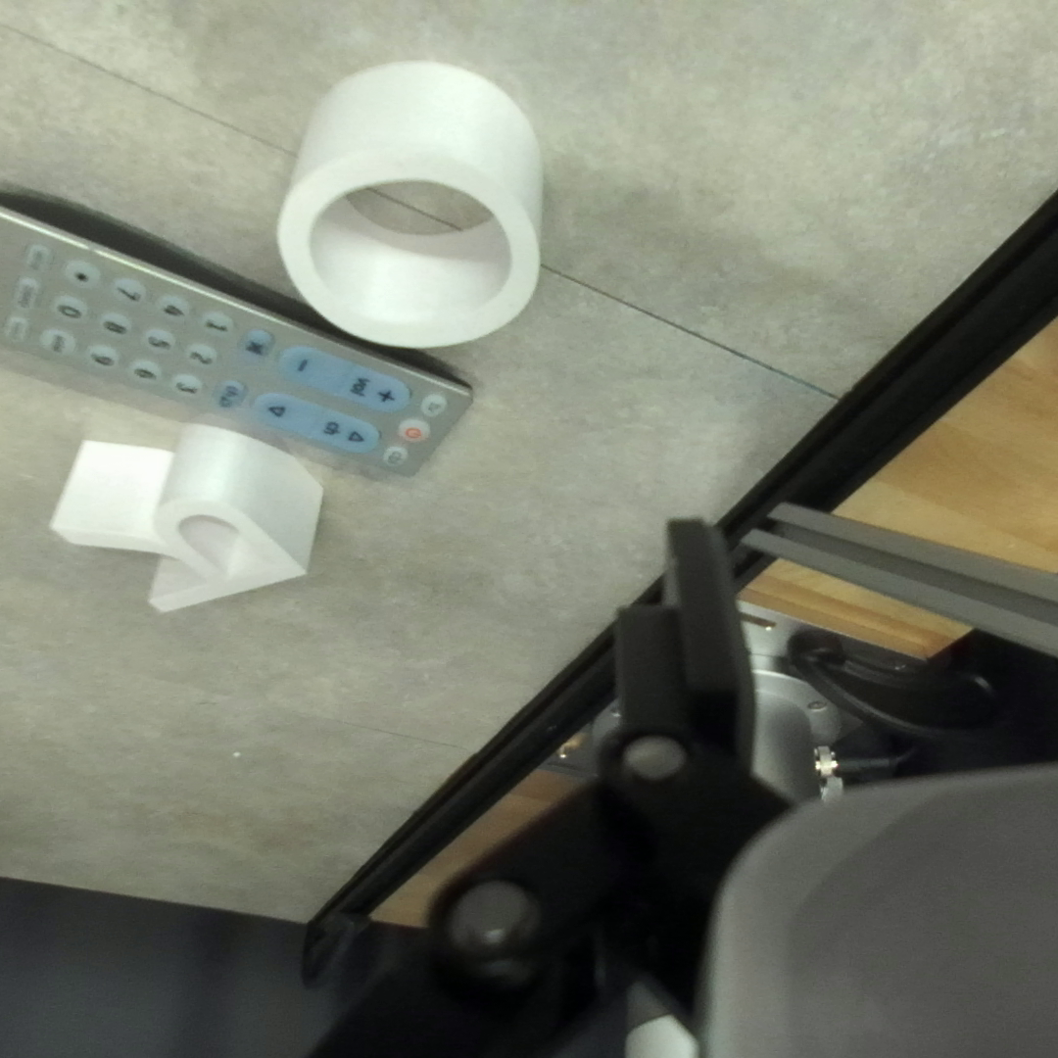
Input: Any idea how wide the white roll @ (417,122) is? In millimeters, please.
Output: 62
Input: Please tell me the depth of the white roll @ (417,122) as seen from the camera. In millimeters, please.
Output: 254
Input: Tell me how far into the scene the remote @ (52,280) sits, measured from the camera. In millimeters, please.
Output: 289
